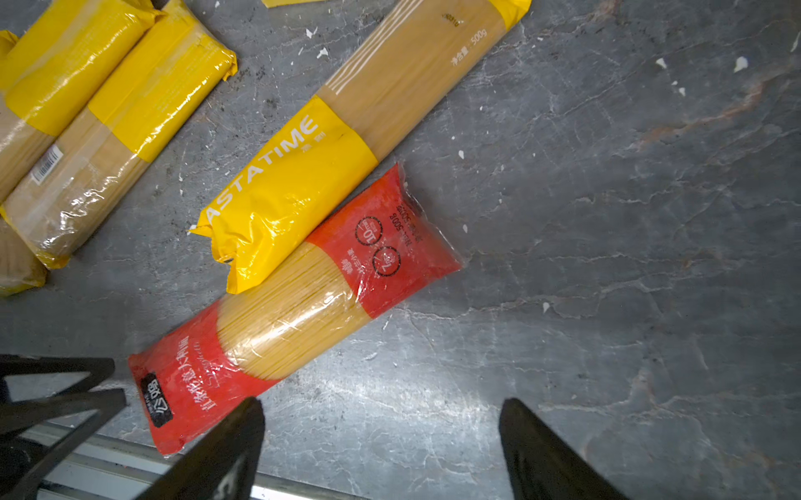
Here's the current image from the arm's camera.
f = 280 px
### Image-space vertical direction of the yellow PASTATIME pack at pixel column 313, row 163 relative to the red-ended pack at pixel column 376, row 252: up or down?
Up.

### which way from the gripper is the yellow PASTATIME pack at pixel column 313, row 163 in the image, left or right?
Left.

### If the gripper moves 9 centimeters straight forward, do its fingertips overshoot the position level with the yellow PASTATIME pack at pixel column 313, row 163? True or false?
False.

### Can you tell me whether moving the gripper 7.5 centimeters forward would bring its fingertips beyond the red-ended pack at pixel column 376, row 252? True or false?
False.

